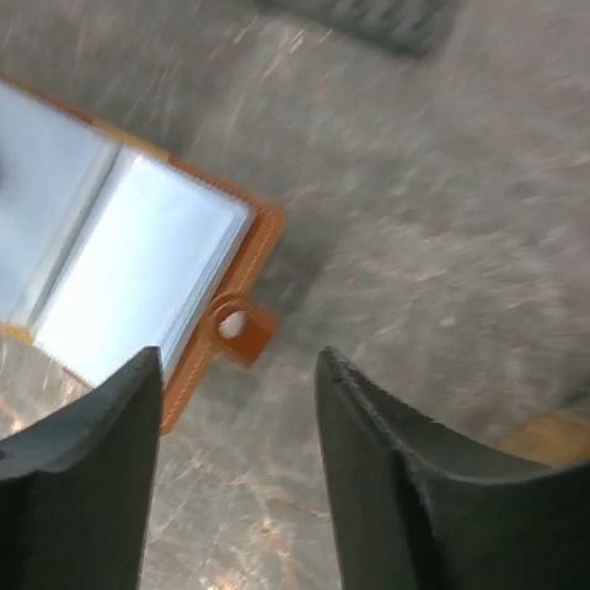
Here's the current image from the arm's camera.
From the tips of the fingers, how far is it to the brown card holder near column 241, row 347?
a: 7 centimetres b: 5 centimetres
a
